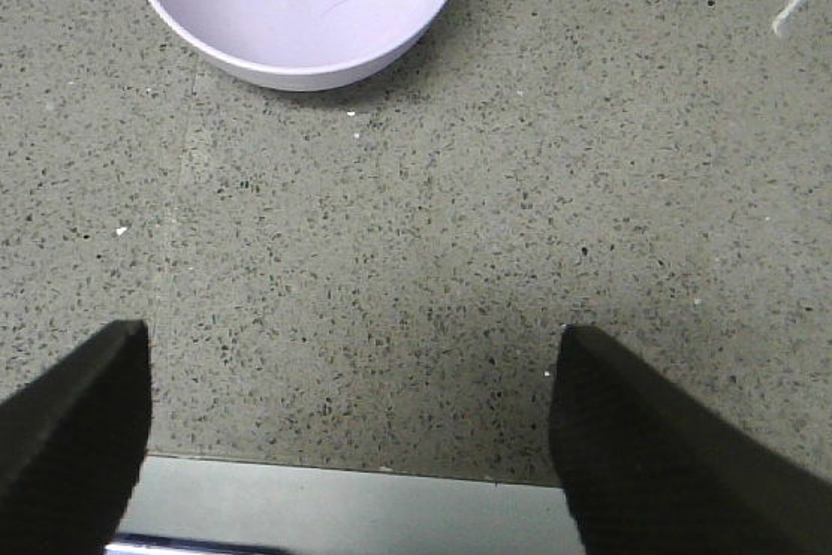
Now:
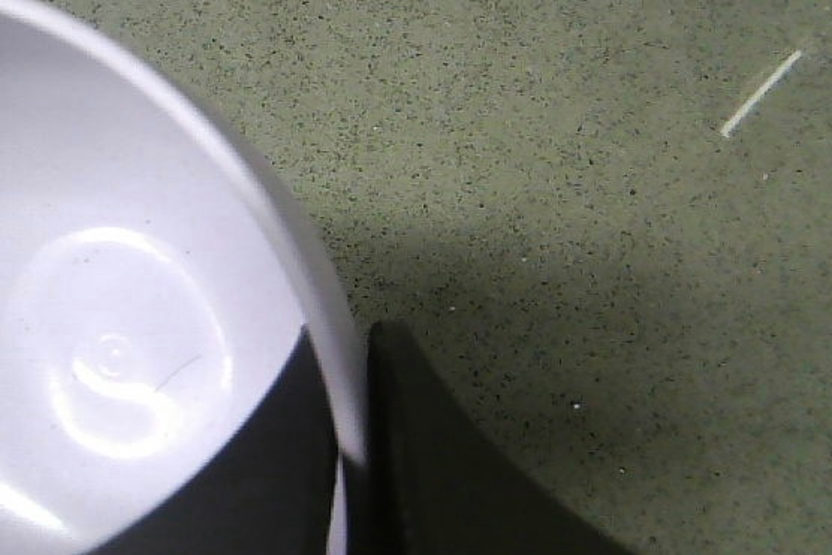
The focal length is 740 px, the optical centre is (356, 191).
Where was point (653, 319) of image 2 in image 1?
[734, 139]
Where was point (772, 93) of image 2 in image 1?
out of view
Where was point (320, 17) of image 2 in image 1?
out of view
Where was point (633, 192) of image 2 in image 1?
[711, 2]
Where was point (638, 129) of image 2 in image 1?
out of view
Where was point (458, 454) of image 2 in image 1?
on the gripper
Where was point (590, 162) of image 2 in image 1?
out of view
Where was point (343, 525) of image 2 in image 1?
moved
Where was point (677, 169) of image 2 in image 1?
out of view
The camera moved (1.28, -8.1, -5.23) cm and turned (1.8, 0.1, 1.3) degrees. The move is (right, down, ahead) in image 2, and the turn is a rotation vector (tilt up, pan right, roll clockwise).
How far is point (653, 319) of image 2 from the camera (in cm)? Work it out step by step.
In image 1: (734, 139)
Lens distortion: small
With the camera's turn undone = (734, 139) rotated by (-1.8, -0.1, -1.3) degrees = (731, 154)
Disparity in y = 154 - 319 = -165 px
Pixels from centre = 154 - 191 = -37 px
Depth = (focal length · move down - pixels from centre · move ahead) / disparity = (740 · (-8.1) - (-37) · (-5.23)) / (-165) = (-5994 - 193.51) / (-165) = -6187.51 / (-165) = 37.5 cm
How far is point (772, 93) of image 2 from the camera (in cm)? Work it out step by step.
In image 1: out of view, so can't triangulate
Depth ≈ 42.4 cm
